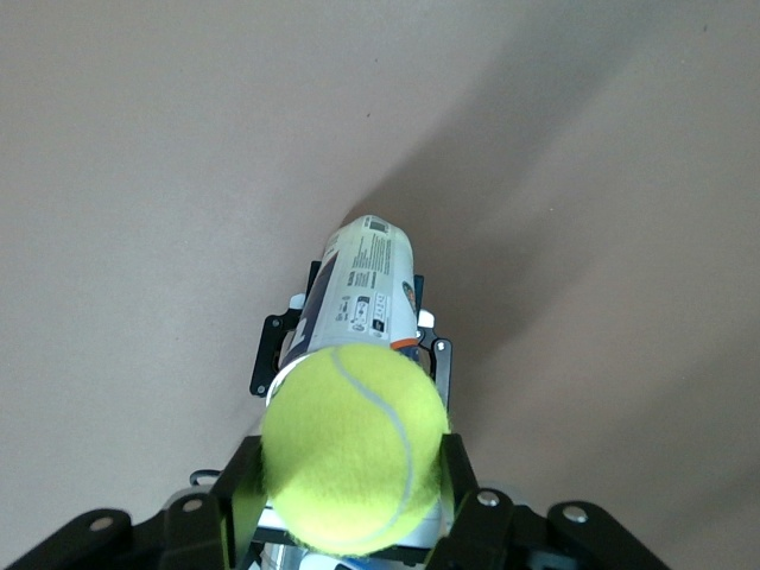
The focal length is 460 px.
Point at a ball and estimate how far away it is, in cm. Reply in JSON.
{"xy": [354, 424], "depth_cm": 14.1}
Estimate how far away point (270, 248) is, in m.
0.409
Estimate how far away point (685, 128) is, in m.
0.356
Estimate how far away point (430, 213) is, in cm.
39.2
